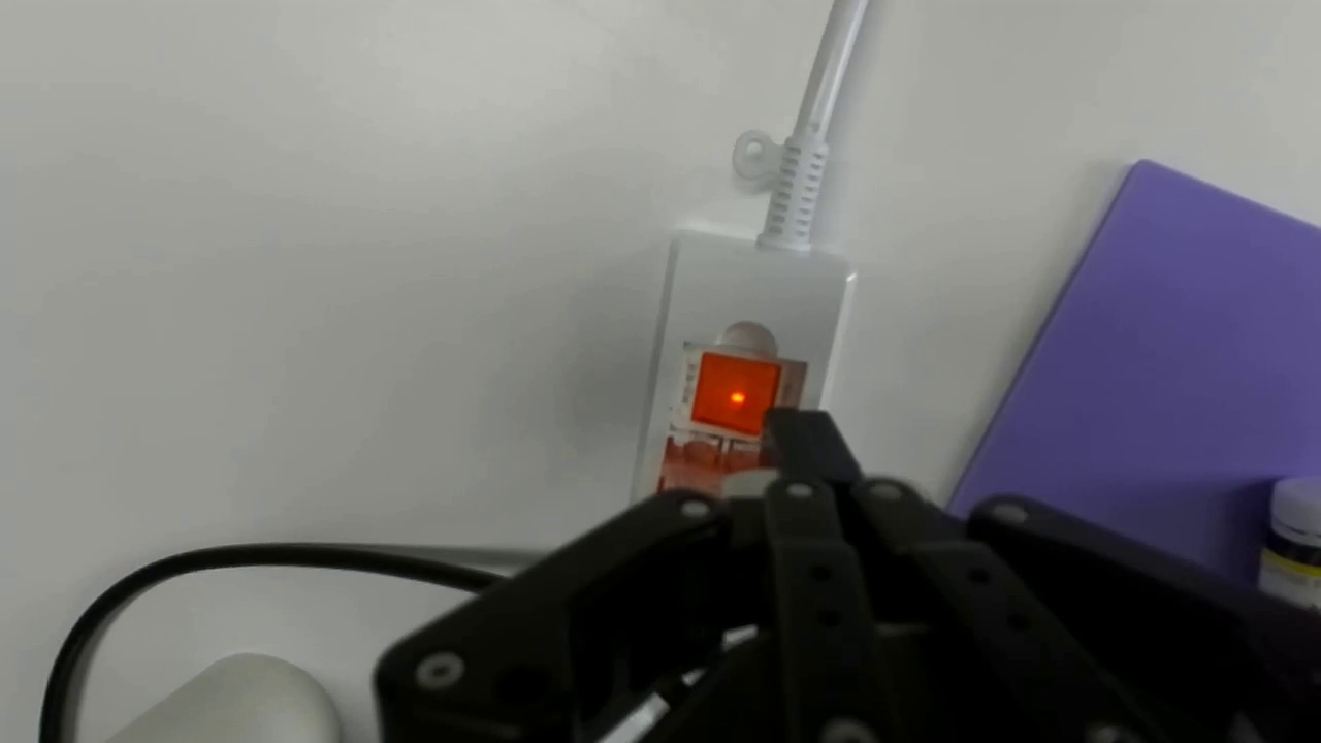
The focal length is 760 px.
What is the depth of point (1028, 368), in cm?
23.1
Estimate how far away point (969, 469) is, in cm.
24.1
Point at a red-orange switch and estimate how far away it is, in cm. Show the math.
Pixel: (736, 380)
Edge pixels: (695, 387), (774, 400)
Size in pixels = √((774 - 695)² + (400 - 387)²) = 80 px
True size ≈ 2.1 cm
Distance from the camera = focal length × true size / size in pixels = 760 × 2.1 / 80 = 19.9 cm
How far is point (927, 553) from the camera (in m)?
0.103
